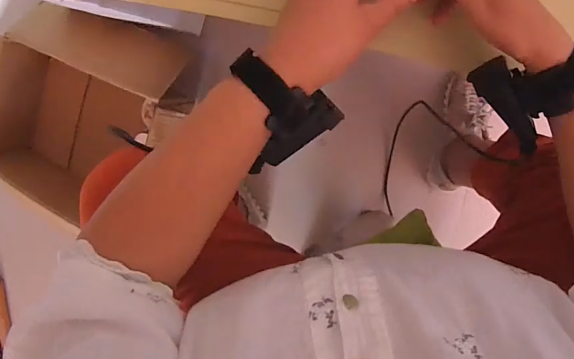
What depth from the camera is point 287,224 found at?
0.811 metres

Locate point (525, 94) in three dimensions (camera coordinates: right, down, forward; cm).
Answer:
(18.6, -6.3, 27.8)

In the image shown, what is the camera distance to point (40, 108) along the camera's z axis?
75.4 cm

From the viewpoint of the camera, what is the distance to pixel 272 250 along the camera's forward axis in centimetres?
47.9

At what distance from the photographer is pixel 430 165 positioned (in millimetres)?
742

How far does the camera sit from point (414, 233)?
499mm

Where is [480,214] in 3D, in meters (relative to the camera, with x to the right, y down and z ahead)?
(0.385, 0.080, 0.763)

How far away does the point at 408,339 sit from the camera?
0.757 ft

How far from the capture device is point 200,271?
15.21 inches

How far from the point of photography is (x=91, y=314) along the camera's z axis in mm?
233

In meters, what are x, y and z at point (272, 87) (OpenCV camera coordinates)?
(-0.010, -0.061, 0.272)

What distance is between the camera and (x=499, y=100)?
300 mm
